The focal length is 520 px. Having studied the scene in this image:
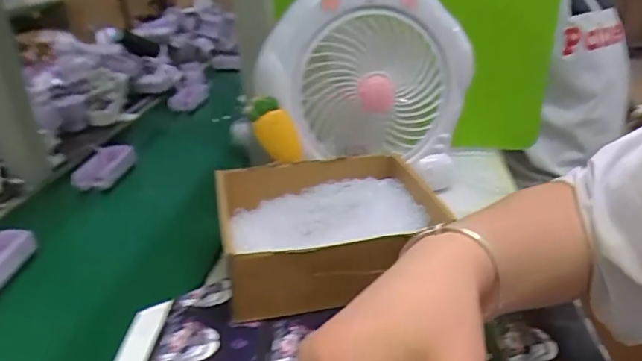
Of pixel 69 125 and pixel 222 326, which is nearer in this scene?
pixel 222 326

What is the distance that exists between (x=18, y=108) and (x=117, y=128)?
21.5cm

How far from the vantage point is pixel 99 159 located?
710 mm

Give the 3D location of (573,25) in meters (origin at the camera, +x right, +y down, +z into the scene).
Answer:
(0.472, -0.288, 0.969)

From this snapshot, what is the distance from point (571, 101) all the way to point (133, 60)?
2.812ft

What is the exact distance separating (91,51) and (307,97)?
63.1cm

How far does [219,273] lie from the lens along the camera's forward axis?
515mm

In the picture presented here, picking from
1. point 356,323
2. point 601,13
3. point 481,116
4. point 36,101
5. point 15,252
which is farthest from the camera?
point 601,13

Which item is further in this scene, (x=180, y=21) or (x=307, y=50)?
(x=180, y=21)

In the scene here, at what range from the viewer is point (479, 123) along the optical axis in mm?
702

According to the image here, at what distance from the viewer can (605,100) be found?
1042 millimetres

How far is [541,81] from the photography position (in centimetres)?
74.0

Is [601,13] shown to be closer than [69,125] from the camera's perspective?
No

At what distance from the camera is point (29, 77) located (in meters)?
0.89

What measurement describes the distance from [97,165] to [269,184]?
0.28m

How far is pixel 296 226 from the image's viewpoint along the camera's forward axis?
21.71 inches

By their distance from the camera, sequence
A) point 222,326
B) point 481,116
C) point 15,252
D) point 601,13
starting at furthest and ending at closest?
point 601,13, point 481,116, point 15,252, point 222,326

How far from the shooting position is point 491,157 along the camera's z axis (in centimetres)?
75.0

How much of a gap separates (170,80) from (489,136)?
0.64 meters

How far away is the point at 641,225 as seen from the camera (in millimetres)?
315

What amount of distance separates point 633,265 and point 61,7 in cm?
265.4

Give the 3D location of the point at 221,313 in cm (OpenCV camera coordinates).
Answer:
(-9.0, 12.1, 47.1)

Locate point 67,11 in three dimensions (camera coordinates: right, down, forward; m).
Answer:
(-1.178, -0.784, 2.411)
